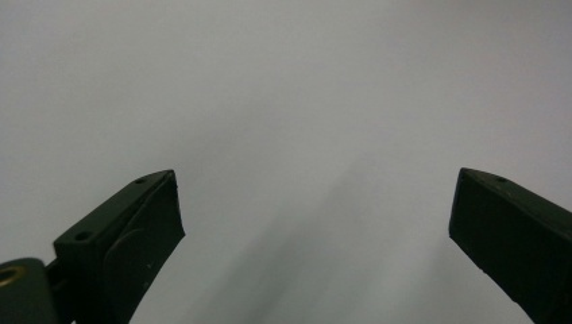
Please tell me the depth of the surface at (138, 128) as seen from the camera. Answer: Approx. 0.180 m.
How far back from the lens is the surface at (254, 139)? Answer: Approx. 0.174 m.
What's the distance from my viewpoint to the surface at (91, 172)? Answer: Approx. 0.166 m.
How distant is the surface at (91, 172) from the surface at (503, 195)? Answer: Approx. 0.190 m.
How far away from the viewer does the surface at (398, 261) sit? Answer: Approx. 0.139 m.
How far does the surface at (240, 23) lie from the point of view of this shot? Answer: Approx. 0.225 m.
